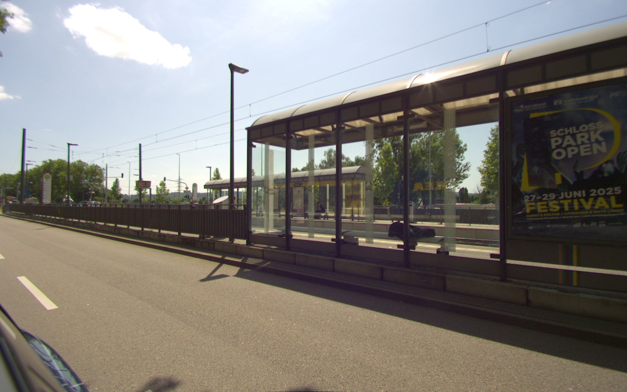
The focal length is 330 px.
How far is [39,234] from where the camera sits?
15.8 m

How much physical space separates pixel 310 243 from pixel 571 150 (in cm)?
524

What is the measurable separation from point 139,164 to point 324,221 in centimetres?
3183

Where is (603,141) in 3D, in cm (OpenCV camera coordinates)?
(336, -59, 371)

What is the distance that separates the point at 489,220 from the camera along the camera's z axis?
51.9ft

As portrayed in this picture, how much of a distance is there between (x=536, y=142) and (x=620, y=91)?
0.90 metres

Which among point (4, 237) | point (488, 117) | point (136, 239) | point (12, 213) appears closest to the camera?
point (488, 117)

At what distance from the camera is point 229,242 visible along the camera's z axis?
857 centimetres

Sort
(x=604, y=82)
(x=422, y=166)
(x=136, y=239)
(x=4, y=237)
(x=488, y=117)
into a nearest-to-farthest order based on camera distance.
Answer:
(x=604, y=82) → (x=488, y=117) → (x=136, y=239) → (x=4, y=237) → (x=422, y=166)

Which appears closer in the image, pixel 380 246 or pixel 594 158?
pixel 594 158

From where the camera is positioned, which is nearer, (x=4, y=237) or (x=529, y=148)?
(x=529, y=148)

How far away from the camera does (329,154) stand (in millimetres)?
79658

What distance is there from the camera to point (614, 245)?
3.58 meters

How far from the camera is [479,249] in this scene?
709cm

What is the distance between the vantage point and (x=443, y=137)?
483 centimetres

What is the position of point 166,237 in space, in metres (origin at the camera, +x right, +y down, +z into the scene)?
(-4.51, 1.32, 10.35)

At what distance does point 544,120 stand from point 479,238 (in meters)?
10.1

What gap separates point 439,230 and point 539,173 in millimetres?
10602

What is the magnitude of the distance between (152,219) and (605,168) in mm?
11768

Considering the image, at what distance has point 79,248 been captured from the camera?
1060 cm

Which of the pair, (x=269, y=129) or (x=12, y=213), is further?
(x=12, y=213)

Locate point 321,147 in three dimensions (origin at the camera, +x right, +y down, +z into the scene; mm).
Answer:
(335, -1230, 8770)

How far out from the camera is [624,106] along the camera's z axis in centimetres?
360
